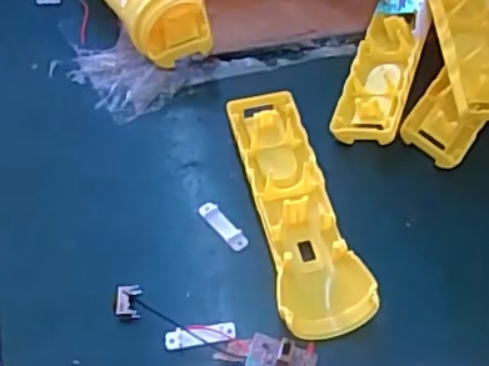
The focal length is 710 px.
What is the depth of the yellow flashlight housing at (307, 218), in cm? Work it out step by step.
Endpoints: (275, 91), (338, 336)
Actual size ≈ 14.6 cm
Size in the image = √((338 - 275)² + (336 - 91)²) = 253 px
Distance = focal length × actual size / size in the image = 710 × 14.6 / 253 = 41.0 cm
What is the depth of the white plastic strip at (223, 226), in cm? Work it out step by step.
Endpoints: (203, 204), (244, 248)
Actual size ≈ 3.6 cm
Size in the image = √((244 - 203)² + (248 - 204)²) = 60 px
Distance = focal length × actual size / size in the image = 710 × 3.6 / 60 = 42.6 cm
